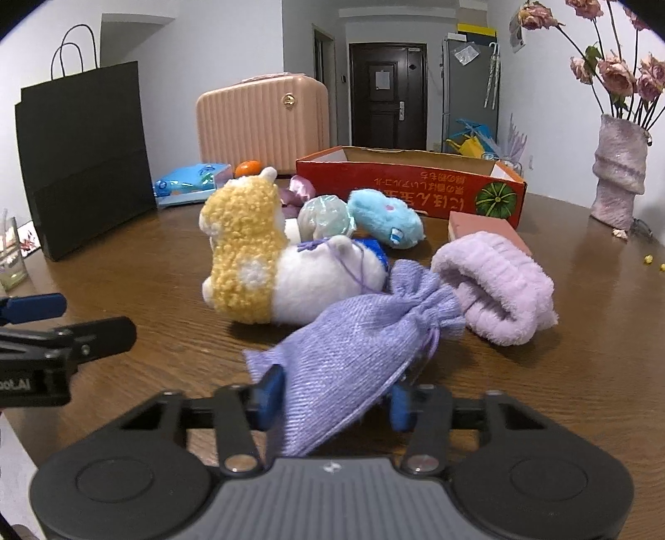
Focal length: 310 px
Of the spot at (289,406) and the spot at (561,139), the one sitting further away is the spot at (561,139).
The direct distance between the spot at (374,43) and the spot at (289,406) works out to 515.9 centimeters.
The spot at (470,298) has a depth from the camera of 19.9 centimeters.
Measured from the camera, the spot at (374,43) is 343.0 centimeters away.
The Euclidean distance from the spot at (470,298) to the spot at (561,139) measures 151.1 centimeters.
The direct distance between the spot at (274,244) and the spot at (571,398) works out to 21.6 centimeters.
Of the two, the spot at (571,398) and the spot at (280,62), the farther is the spot at (280,62).
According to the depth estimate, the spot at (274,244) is 19.2 centimeters from the camera.
